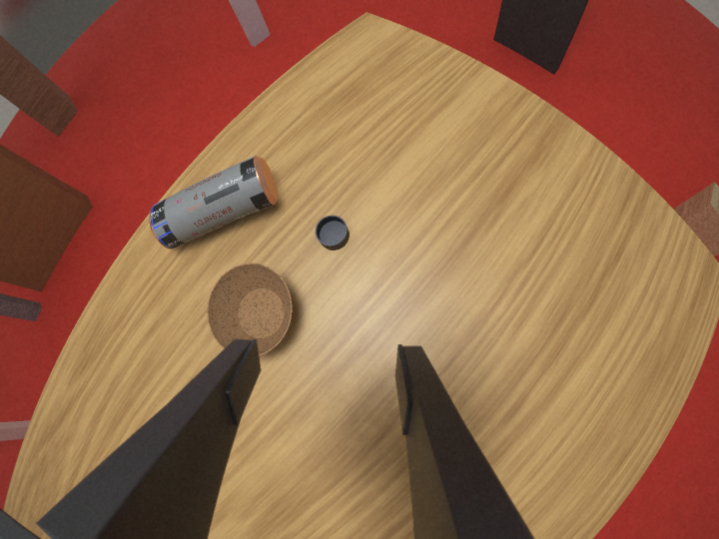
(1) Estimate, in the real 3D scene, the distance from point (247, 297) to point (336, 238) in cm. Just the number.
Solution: 10.4
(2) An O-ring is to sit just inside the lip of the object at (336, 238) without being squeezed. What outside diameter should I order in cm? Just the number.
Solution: 2.7
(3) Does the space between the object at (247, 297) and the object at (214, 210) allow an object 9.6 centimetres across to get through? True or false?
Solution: false
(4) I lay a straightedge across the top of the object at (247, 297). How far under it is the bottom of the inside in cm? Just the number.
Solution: 3.0
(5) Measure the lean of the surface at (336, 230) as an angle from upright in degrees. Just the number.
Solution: 90
